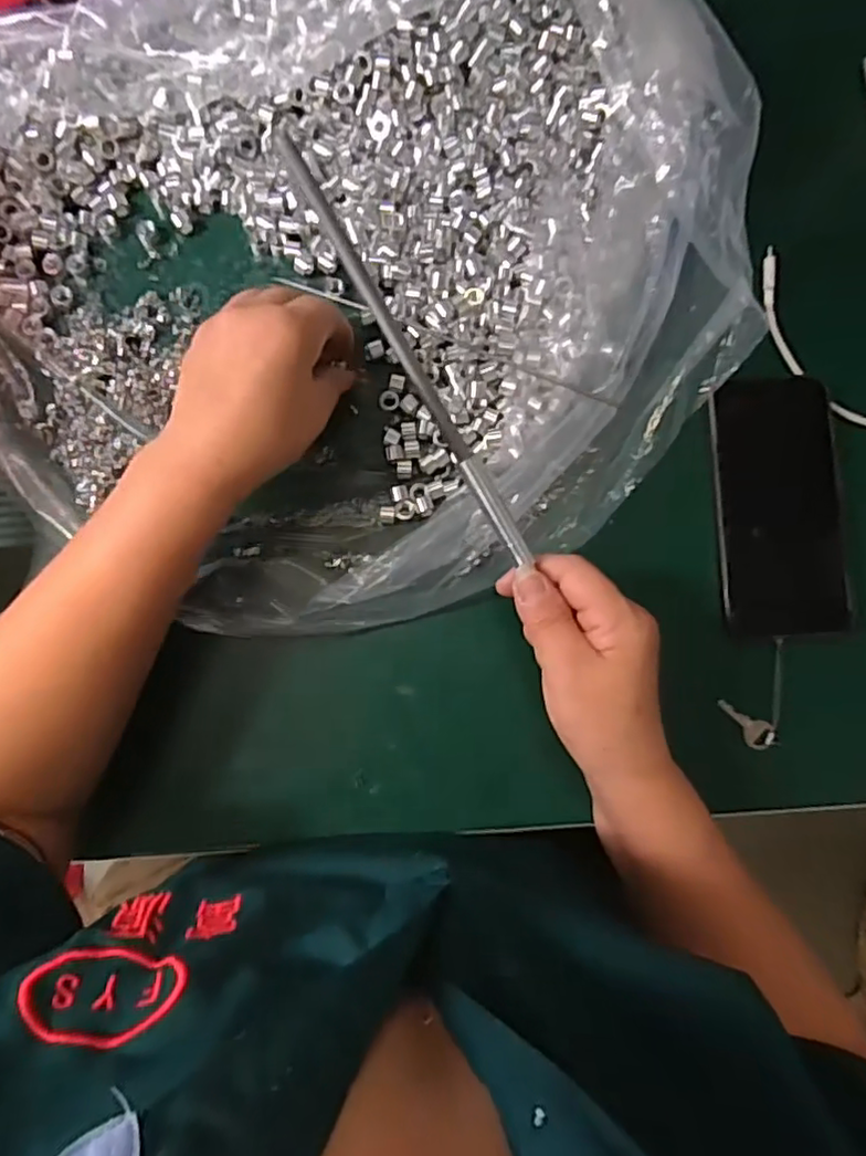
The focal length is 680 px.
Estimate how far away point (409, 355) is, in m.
0.31
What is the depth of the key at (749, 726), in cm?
40.9
